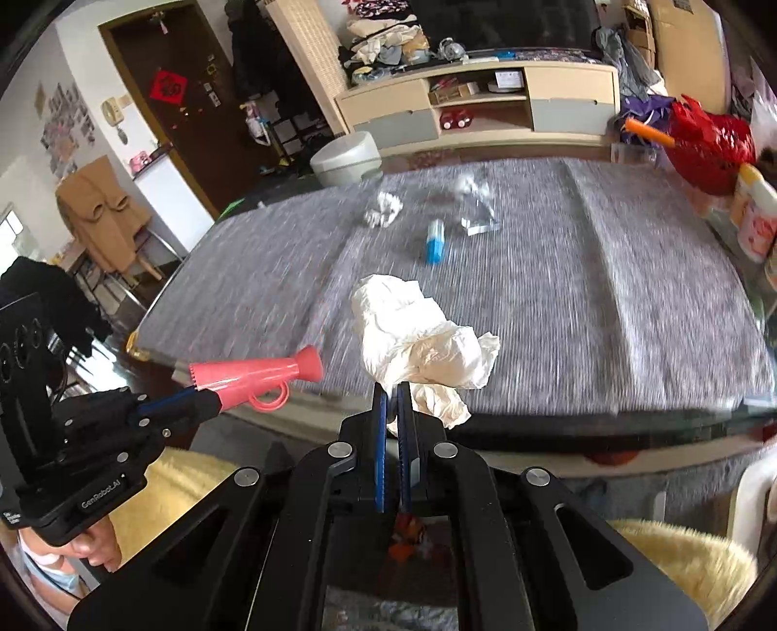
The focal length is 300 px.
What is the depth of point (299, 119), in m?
1.750
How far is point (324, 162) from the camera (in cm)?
120.8
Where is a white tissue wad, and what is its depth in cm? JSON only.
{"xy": [411, 342], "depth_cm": 12.5}
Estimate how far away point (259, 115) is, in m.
1.732
